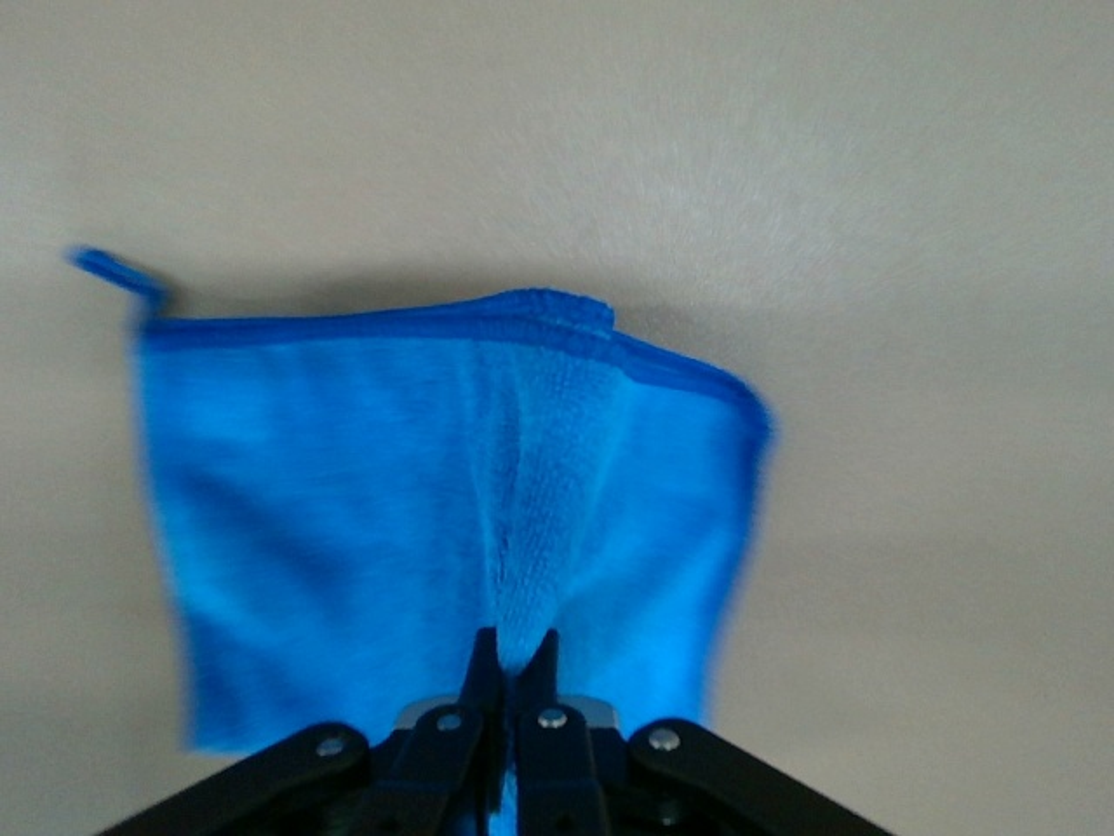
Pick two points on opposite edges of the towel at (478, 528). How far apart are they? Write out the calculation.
Physical span: about 17.0 cm
Endpoints: (152, 500), (743, 552)
Span in the image = sqrt((743 - 152)^2 + (552 - 500)^2) = 593 px
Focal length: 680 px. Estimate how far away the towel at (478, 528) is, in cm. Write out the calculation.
Distance from the camera = focal length * physical span / span in the image = 680 * 17.0 / 593 = 19.5 cm
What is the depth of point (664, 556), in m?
0.192
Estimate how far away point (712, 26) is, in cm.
17.2
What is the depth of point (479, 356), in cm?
17.2
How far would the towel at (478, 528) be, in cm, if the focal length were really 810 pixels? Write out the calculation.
Distance from the camera = focal length * physical span / span in the image = 810 * 17.0 / 593 = 23.2 cm
